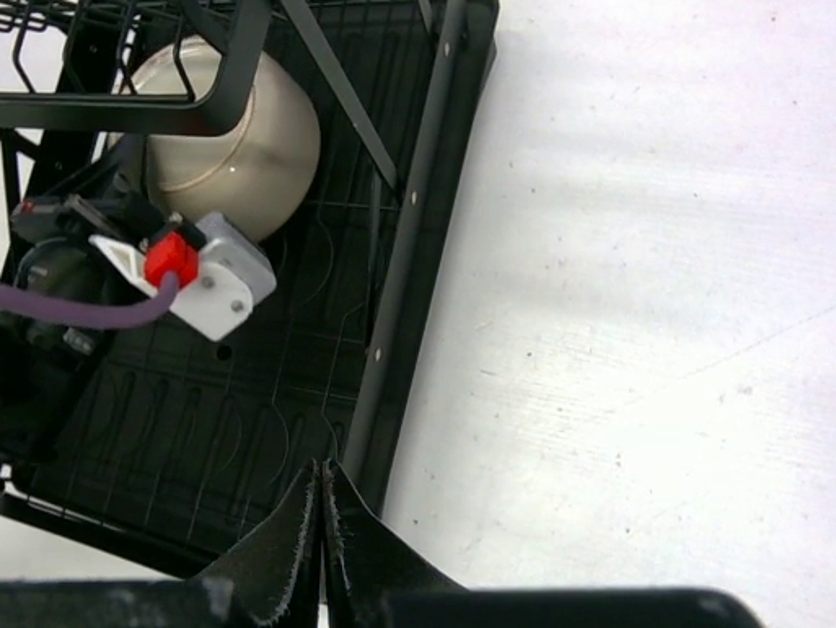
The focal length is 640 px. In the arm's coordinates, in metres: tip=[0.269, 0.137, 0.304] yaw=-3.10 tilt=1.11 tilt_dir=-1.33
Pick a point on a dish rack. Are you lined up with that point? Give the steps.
Dish rack: pixel (188, 436)
Spot straight below the gripper: (490, 490)
Gap right in the picture ≈ -0.212 m
Gap up in the picture ≈ 0.040 m
Picture right, in the arm's axes = (cos(yaw), sin(yaw)) = (cos(-3.10), sin(-3.10)) = (-0.999, -0.042)
Picture up, in the arm's axes = (-sin(yaw), cos(yaw)) = (0.042, -0.999)
Move = gap right * picture right + gap up * picture up = -0.212 * (-0.999, -0.042) + 0.040 * (0.042, -0.999) = (0.213, -0.031) m
New position = tip + move = (0.269, 0.137) + (0.213, -0.031) = (0.482, 0.106) m
Distance to move = sqrt(0.213^2 + (-0.031)^2) = 0.215 m
Lined up (within 0.02 m)? 0.215 >= 0.02, so no
